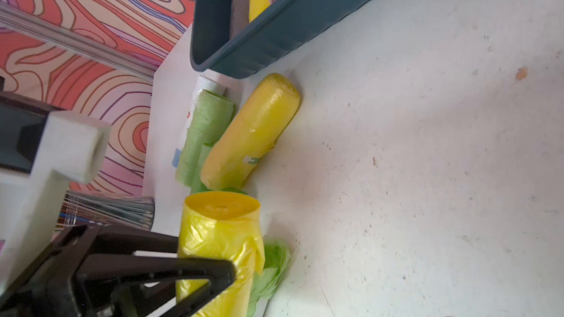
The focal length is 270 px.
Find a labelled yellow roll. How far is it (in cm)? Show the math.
Position in the image: (253, 132)
Opposite edges: (231, 122), (270, 149)
Size in the image = sqrt((270 - 231)**2 + (149 - 122)**2) = 47 px
Physical size ~ 5.2 cm
Depth = focal length * physical size / size in the image = 270 * 5.2 / 47 = 29.9 cm
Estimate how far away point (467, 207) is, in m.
0.179
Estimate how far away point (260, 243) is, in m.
0.191
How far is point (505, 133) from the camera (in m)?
0.169
